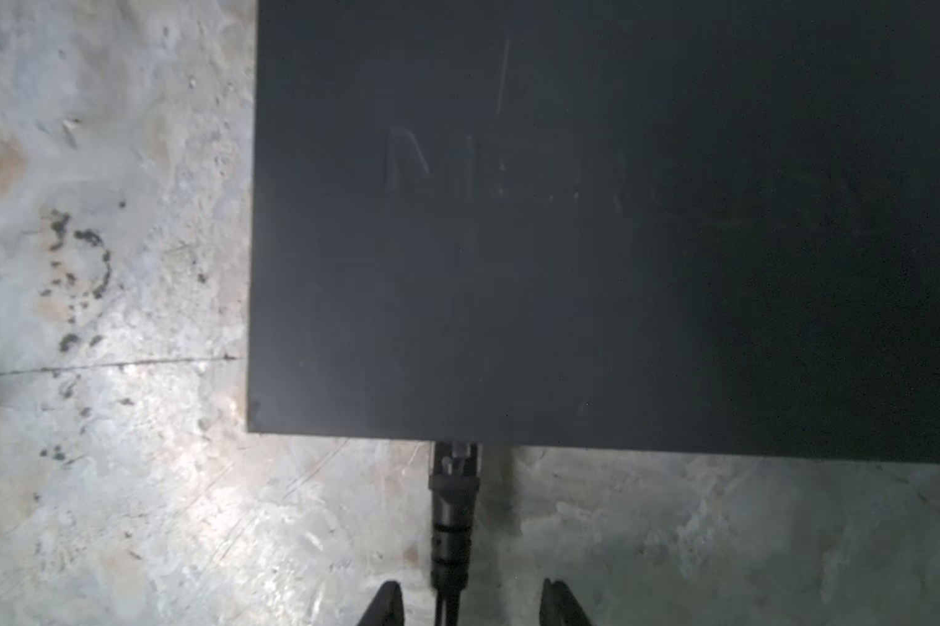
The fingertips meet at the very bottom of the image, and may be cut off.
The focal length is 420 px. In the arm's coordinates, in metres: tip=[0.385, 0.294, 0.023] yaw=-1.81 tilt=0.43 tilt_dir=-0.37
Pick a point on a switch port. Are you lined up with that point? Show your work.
Switch port: at (456, 451)
Where the gripper would land: (466, 596)
Error right in the picture: about -0.002 m
Error up in the picture: about 0.033 m
Picture right, in the arm's axes = (cos(yaw), sin(yaw)) = (cos(-1.81), sin(-1.81)) = (-0.237, -0.972)
Picture up, in the arm's axes = (-sin(yaw), cos(yaw)) = (0.972, -0.237)
Move = error right * picture right + error up * picture up = -0.002 * (-0.237, -0.972) + 0.033 * (0.972, -0.237) = (0.033, -0.006) m
Target = tip + move = (0.385, 0.294) + (0.033, -0.006) = (0.418, 0.288) m
Distance to move = sqrt(0.033^2 + (-0.006)^2) = 0.034 m
Lined up (within 0.02 m)? 0.034 >= 0.02, so no
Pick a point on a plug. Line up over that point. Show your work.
Plug: at (453, 496)
Where the gripper would land: (466, 596)
Error right in the picture: about -0.003 m
Error up in the picture: about 0.025 m
Picture right, in the arm's axes = (cos(yaw), sin(yaw)) = (cos(-1.81), sin(-1.81)) = (-0.237, -0.972)
Picture up, in the arm's axes = (-sin(yaw), cos(yaw)) = (0.972, -0.237)
Move = error right * picture right + error up * picture up = -0.003 * (-0.237, -0.972) + 0.025 * (0.972, -0.237) = (0.025, -0.003) m
Target = tip + move = (0.385, 0.294) + (0.025, -0.003) = (0.410, 0.291) m
Distance to move = sqrt(0.025^2 + (-0.003)^2) = 0.025 m
Lined up before the move (within 0.02 m)? 0.025 >= 0.02, so no
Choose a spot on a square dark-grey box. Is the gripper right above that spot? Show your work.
Square dark-grey box: at (631, 257)
Where the gripper would land: (466, 596)
Error right in the picture: about 0.033 m
Error up in the picture: about 0.071 m
Picture right, in the arm's axes = (cos(yaw), sin(yaw)) = (cos(-1.81), sin(-1.81)) = (-0.237, -0.972)
Picture up, in the arm's axes = (-sin(yaw), cos(yaw)) = (0.972, -0.237)
Move = error right * picture right + error up * picture up = 0.033 * (-0.237, -0.972) + 0.071 * (0.972, -0.237) = (0.061, -0.049) m
Target = tip + move = (0.385, 0.294) + (0.061, -0.049) = (0.446, 0.245) m
Distance to move = sqrt(0.061^2 + (-0.049)^2) = 0.078 m
Lined up (within 0.02 m)? 0.078 >= 0.02, so no
